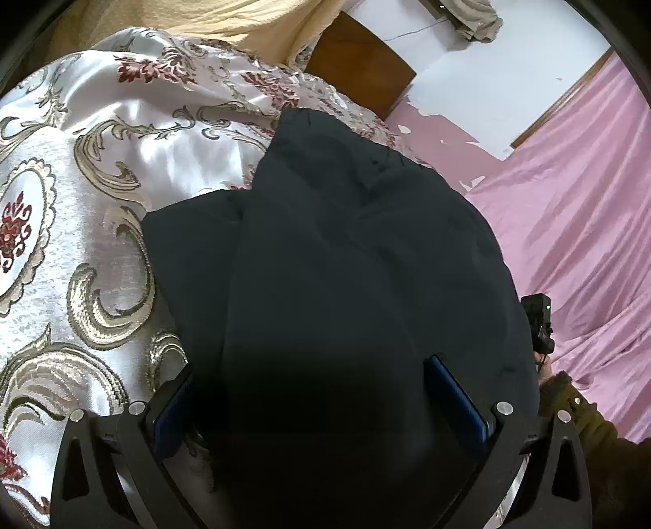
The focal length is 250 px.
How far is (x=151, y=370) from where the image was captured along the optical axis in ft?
0.252

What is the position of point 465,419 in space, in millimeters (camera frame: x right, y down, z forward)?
(51, 48, 68)

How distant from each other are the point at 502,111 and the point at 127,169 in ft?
5.147

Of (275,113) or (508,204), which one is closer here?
(275,113)

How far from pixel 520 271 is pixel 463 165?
0.687m

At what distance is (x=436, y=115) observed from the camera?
1174 millimetres

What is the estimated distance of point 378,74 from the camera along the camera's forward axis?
1.129 metres

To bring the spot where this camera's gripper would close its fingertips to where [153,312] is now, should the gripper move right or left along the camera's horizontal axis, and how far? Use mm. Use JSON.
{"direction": "left", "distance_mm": 73}

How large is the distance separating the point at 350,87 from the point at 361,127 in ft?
3.126

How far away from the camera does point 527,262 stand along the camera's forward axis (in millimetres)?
690

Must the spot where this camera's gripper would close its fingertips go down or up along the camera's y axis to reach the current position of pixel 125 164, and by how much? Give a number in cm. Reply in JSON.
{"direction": "up", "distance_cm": 10.9}

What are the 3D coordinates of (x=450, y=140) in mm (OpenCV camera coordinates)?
(735, -810, 1115)

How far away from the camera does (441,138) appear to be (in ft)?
3.808

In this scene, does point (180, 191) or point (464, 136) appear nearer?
point (180, 191)

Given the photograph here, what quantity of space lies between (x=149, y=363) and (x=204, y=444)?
1.54 inches

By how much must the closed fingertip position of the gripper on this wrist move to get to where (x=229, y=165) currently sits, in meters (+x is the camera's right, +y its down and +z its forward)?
(-0.077, -0.134, 0.053)

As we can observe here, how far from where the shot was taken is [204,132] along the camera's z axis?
185 mm

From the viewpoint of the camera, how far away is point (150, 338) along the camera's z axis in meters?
0.084

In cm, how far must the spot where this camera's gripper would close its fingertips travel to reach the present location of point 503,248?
92.4

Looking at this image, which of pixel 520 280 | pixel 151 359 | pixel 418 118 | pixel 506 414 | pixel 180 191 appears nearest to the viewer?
pixel 506 414

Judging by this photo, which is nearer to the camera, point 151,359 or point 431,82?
point 151,359

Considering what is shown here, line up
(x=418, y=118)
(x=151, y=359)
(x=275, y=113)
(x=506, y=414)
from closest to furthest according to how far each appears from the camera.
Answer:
1. (x=506, y=414)
2. (x=151, y=359)
3. (x=275, y=113)
4. (x=418, y=118)

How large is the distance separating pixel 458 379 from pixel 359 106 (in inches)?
64.82

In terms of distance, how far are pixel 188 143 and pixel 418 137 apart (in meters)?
1.544

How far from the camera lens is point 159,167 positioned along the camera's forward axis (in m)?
0.137

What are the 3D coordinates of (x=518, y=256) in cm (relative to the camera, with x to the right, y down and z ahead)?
(72.6, -10.0, 71.0)

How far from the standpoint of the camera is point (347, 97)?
116.0 centimetres
